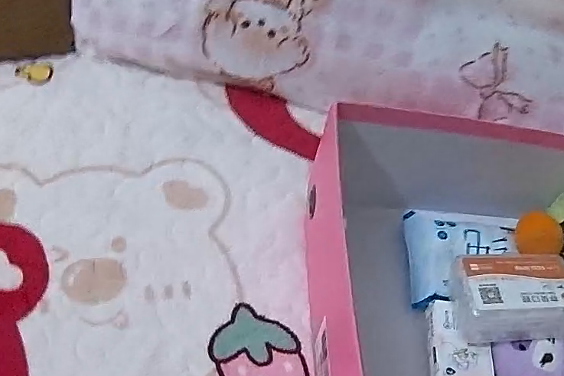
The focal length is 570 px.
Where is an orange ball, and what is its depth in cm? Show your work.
Position in the image: (541, 233)
Endpoints: (514, 232), (562, 232)
Size in pixels = 562 - 514 = 48 px
True size: about 3.9 cm
Depth = focal length * true size / size in pixels = 570 * 3.9 / 48 = 46.3 cm
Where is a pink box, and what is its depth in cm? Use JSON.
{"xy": [337, 289], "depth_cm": 31.3}
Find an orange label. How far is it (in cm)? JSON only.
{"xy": [514, 297], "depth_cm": 37.8}
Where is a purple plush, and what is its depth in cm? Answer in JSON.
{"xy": [549, 358], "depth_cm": 39.2}
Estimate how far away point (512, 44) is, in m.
0.458
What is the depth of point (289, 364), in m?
0.381
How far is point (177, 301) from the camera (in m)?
0.383
